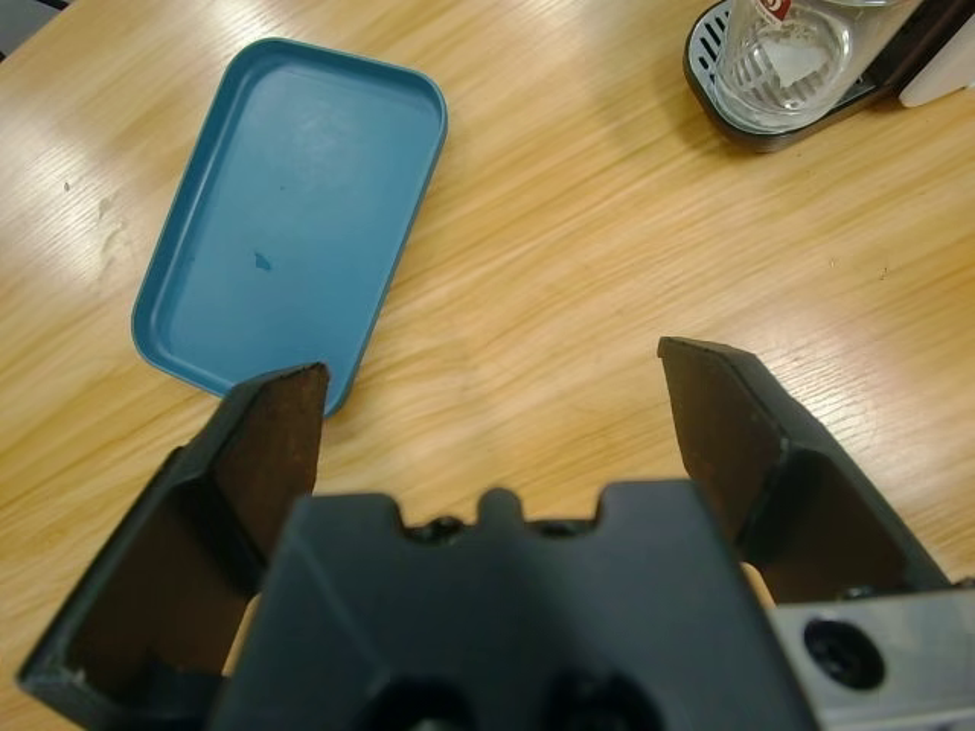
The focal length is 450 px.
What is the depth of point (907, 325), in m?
0.237
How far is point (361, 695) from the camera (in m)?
0.040
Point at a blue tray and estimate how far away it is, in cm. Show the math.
Position in the image: (310, 171)
Edges: (224, 391), (352, 57)
Span in pixels = √((352 - 224)² + (391 - 57)²) = 358 px
True span ≈ 23.6 cm
Distance = focal length × true span / span in pixels = 450 × 23.6 / 358 = 29.7 cm
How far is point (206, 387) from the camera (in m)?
0.301
